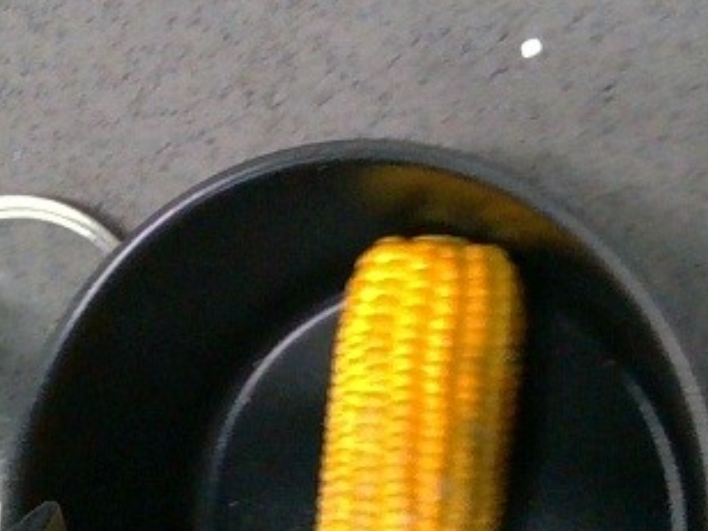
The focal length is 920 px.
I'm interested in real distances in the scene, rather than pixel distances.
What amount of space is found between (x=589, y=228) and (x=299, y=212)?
0.088 m

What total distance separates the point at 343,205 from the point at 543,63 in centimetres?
10.0

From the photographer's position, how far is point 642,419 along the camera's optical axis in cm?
25.4

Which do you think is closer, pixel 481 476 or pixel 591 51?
pixel 481 476

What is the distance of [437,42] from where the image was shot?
32.1 cm

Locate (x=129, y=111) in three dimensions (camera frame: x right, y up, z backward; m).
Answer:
(-0.088, 0.060, -0.364)

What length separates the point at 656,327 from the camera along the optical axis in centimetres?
18.1

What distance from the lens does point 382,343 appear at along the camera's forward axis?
24.0cm

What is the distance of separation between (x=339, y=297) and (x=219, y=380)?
47 mm

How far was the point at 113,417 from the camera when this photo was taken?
261 millimetres

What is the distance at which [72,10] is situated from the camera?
1.283 feet

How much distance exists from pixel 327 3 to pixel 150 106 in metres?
0.080

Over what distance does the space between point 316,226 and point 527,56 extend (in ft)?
0.334

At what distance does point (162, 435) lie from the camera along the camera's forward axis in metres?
0.282

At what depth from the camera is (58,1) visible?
0.396 meters

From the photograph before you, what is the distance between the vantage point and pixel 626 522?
0.814 feet

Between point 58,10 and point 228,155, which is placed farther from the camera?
point 58,10

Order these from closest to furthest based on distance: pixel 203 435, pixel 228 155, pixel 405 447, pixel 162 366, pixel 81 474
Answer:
1. pixel 405 447
2. pixel 81 474
3. pixel 162 366
4. pixel 203 435
5. pixel 228 155

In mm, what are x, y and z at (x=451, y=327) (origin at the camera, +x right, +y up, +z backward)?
(25, -16, -239)

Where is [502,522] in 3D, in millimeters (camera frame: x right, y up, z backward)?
(43, -74, -260)

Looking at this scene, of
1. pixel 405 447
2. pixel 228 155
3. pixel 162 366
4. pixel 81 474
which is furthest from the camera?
pixel 228 155

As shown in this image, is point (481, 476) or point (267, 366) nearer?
point (481, 476)

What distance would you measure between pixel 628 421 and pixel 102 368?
0.148m
